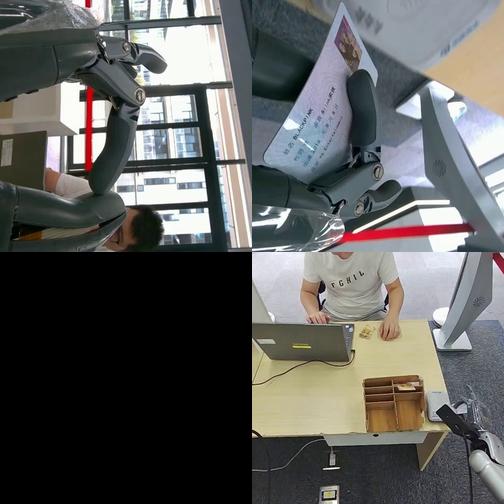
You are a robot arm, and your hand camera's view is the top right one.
Along the viewing direction, how far away is the grey monitor stand near x=458, y=173, in centimeters? Roughly is fine. 118cm from the camera.
What's the distance from my viewpoint to the spot at pixel x=469, y=199, in centimeters? Roughly is fine. 112cm from the camera.
At what distance from the camera does the grey card reader near x=422, y=27 appear, in centimeters? Roughly is fine. 17cm, roughly.
Which is nearer in depth, the spot at pixel x=412, y=216 or the spot at pixel x=463, y=53? Closer: the spot at pixel x=463, y=53
In terms of distance from the camera, does the spot at pixel x=477, y=43 exceed the spot at pixel x=429, y=106? Yes or no? no
